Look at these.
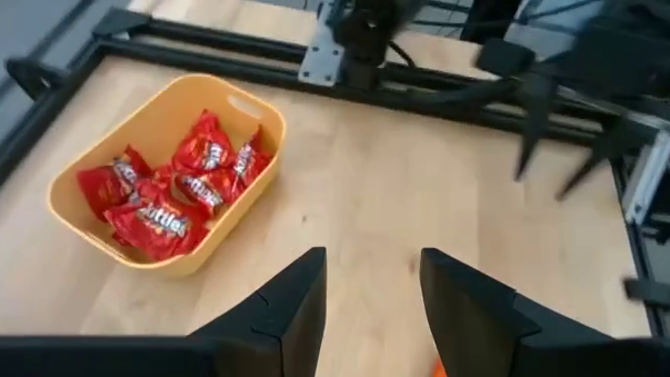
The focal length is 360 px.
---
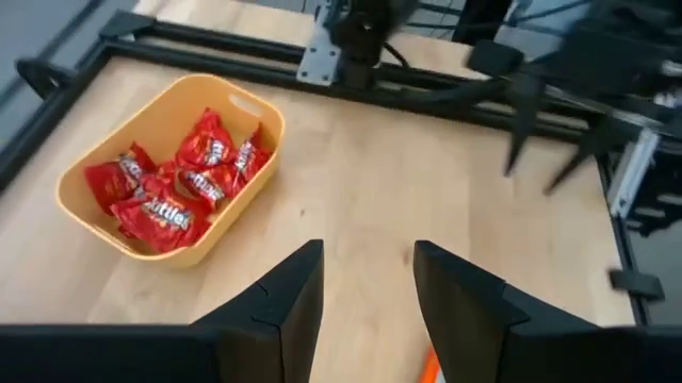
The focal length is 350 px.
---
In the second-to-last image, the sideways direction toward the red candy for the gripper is left.
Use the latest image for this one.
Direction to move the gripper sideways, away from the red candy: right.
